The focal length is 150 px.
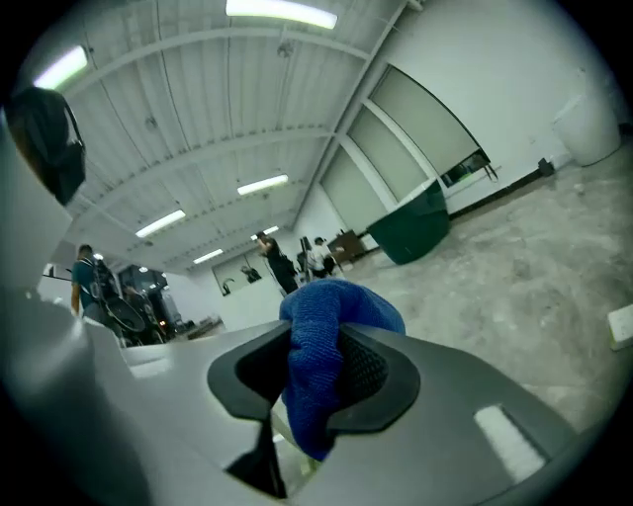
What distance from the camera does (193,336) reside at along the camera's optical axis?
3.55 metres

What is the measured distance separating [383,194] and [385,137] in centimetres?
103.5

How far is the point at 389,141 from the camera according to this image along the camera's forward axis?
2.13m

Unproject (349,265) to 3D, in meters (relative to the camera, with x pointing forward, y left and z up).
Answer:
(3.391, -0.742, -0.402)

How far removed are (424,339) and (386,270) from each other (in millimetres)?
1130

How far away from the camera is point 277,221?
548.9cm

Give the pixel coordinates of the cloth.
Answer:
(326,331)

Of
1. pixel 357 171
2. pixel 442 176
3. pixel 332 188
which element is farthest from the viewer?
pixel 332 188

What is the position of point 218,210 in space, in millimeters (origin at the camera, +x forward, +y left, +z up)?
(3356, 2545, 949)

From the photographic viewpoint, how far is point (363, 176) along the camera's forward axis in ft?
9.69

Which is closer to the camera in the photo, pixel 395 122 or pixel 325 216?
pixel 395 122

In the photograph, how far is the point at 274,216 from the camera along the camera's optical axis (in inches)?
214.69

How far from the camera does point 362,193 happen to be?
319.1 cm

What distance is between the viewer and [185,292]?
451.9 centimetres

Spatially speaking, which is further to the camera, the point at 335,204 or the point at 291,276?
the point at 335,204

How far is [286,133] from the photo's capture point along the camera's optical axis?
232.7cm

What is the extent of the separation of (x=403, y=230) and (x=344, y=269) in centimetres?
203.4

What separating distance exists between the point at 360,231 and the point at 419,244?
8.558ft
